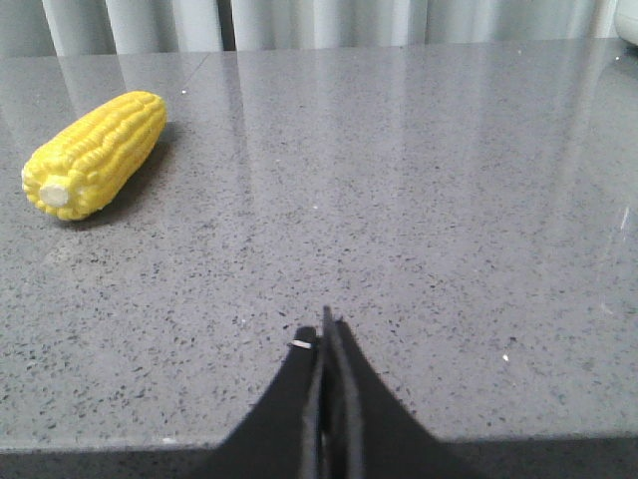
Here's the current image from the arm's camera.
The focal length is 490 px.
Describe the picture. A yellow corn cob lies on a speckled grey surface, with a dark pointed gripper at the bottom and a pale ridged surface behind.
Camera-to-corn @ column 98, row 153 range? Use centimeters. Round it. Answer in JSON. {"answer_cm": 29}
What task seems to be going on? The gripper may be about to pick up the yellow corn cob, though it isn't touching it yet.
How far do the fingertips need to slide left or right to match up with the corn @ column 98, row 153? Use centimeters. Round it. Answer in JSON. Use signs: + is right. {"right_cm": -13}
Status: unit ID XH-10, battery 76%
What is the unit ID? The unit ID is XH-10.
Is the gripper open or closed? It looks closed.
